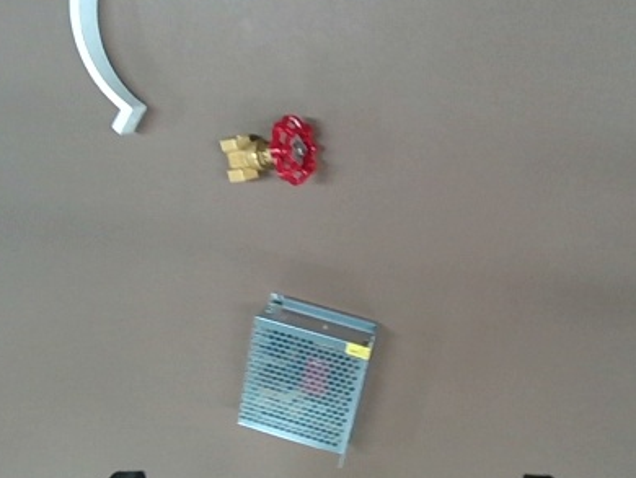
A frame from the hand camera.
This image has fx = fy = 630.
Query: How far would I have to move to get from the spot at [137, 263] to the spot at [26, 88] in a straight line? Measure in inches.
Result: 6.8 in.
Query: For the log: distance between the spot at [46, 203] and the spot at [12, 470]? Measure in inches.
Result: 12.4 in.
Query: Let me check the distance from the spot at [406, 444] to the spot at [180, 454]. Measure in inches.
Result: 9.1 in.
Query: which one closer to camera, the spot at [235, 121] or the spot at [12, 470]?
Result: The spot at [235, 121].
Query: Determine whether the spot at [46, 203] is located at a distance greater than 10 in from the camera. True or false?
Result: True.
